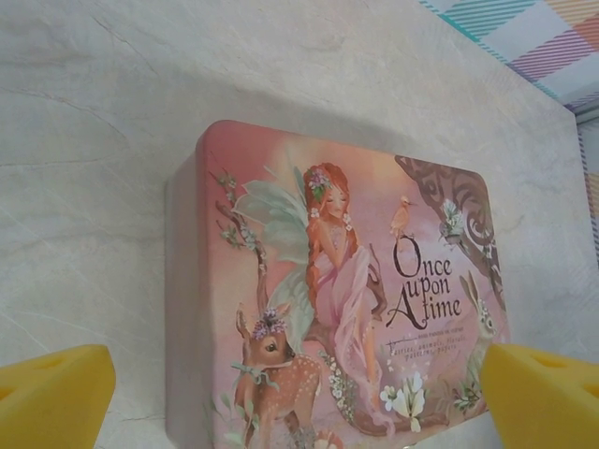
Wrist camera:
point (227, 298) range from camera ... 164 mm
depth at point (551, 201) ... 568 mm
distance point (331, 99) to point (233, 78) ... 100 mm
point (262, 427) camera range ... 163 mm
range to point (233, 78) ... 290 mm
point (491, 23) depth estimate ... 523 mm
